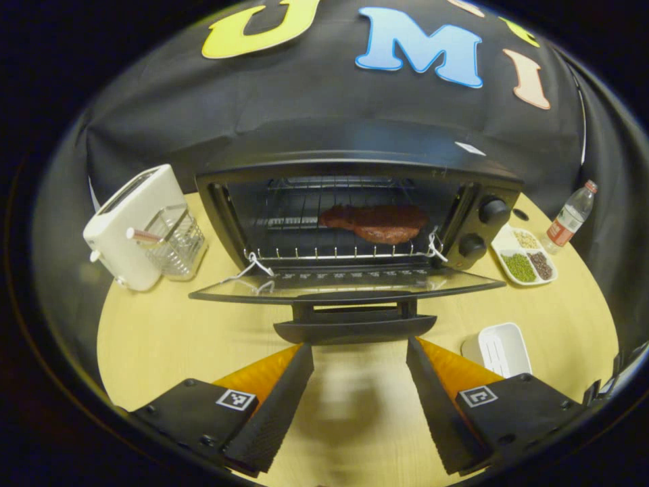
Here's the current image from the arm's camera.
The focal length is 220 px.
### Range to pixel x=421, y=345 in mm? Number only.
110

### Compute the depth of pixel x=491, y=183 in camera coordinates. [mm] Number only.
100

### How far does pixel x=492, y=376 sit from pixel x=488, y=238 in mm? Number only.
118

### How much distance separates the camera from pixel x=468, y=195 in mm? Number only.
111

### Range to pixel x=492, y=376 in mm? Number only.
58

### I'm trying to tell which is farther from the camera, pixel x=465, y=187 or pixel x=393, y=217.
pixel x=393, y=217

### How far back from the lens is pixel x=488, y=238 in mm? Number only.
132

